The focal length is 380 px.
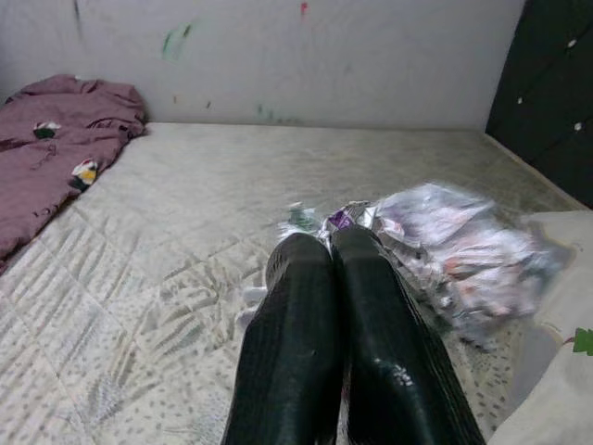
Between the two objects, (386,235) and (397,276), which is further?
(386,235)

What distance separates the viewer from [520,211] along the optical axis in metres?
0.91

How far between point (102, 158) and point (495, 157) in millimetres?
1167

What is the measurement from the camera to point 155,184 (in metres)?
0.95

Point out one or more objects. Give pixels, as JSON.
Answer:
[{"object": "crinkled plastic wrapper", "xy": [445, 245]}]

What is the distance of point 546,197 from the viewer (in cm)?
97.1

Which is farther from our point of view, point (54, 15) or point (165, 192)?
point (54, 15)

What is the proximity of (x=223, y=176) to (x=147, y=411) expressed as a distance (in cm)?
63.8

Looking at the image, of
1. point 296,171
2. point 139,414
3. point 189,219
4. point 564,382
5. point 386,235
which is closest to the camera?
point 386,235

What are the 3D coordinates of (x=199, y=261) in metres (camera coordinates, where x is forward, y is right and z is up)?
(0.709, -0.182, -0.078)

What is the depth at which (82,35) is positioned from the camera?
3.932 ft

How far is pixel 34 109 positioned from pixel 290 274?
1354 millimetres

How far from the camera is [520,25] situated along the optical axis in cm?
116.1

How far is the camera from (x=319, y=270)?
0.07 m

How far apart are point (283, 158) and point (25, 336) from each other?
74.3cm

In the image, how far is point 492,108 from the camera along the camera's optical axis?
130.6 centimetres

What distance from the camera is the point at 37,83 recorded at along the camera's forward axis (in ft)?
3.99

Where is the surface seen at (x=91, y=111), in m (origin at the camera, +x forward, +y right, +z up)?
(1.153, -0.631, 0.336)
